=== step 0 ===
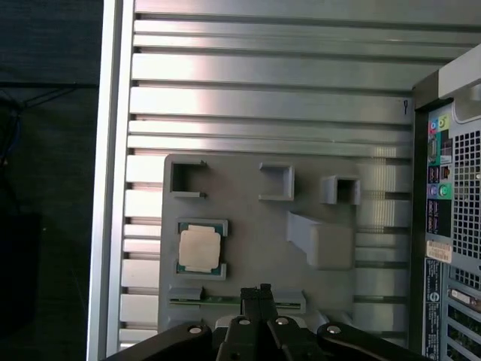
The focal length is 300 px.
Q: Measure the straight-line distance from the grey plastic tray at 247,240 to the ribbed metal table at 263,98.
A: 16.4 cm
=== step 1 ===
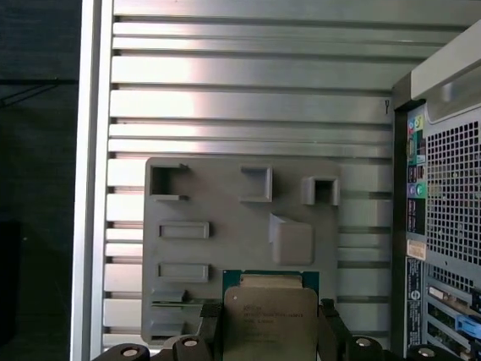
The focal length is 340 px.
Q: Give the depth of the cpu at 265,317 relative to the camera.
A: 15.0 cm
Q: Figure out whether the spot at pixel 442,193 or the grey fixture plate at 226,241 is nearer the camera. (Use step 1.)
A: the spot at pixel 442,193
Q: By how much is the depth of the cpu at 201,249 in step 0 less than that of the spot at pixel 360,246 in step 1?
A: 6.2 cm
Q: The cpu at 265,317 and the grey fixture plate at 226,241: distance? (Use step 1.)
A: 22.8 cm
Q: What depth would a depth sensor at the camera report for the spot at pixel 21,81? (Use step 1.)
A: 108.7 cm
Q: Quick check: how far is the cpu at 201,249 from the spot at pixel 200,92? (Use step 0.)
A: 17.8 cm
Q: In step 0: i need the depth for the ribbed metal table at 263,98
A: 34.6 cm
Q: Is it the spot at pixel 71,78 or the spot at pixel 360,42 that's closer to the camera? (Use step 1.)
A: the spot at pixel 360,42
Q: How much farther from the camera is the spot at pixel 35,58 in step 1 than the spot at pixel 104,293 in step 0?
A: 95.1 cm
